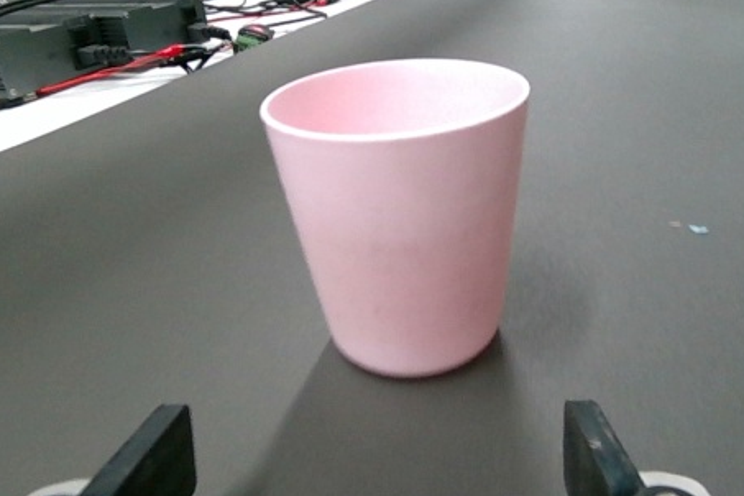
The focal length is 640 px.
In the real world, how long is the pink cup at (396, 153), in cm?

10.0

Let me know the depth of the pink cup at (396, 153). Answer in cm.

14.8

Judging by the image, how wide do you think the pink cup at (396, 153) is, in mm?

61

